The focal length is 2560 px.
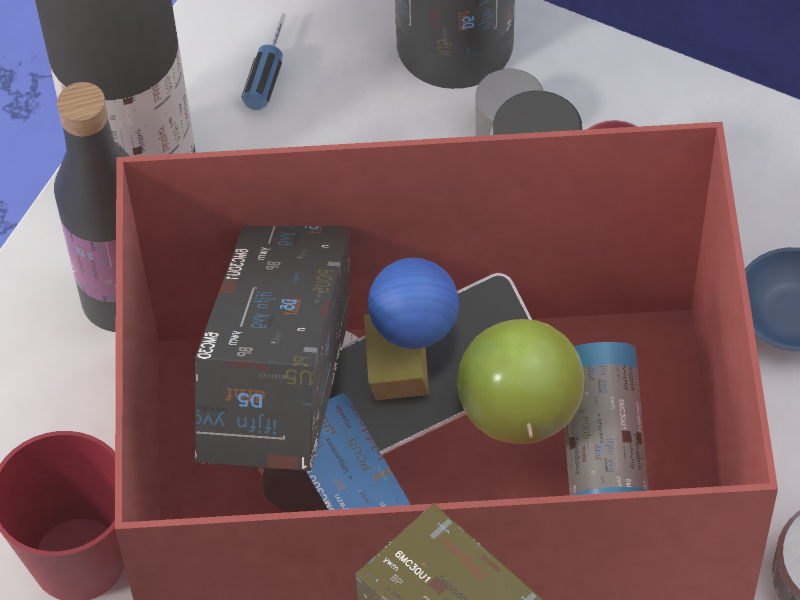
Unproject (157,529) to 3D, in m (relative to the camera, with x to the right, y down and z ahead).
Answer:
(-0.139, 0.131, 1.463)

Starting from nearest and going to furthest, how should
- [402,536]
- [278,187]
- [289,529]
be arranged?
[402,536]
[289,529]
[278,187]

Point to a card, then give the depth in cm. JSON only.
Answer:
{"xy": [351, 463], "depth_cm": 162.7}

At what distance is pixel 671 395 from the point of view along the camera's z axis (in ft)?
5.731

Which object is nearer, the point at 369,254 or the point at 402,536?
the point at 402,536

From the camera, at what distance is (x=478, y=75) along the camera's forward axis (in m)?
1.884

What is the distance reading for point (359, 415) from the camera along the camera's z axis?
1646mm

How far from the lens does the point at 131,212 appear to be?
1.633 meters

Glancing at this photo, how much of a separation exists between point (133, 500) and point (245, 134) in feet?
1.376

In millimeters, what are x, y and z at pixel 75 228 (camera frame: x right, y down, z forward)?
(-214, -47, 1684)

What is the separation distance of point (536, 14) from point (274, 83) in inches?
8.18

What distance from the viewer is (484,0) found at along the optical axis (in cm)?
181.3

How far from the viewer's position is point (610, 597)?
1.574m

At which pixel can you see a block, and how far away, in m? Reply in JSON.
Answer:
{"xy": [394, 367], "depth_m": 1.613}

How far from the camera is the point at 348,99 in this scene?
1.890 m

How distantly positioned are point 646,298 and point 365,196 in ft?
0.783

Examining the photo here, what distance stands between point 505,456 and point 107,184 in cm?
32.5

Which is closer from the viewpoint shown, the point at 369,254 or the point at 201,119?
the point at 369,254

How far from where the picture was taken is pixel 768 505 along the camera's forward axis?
148.0 cm
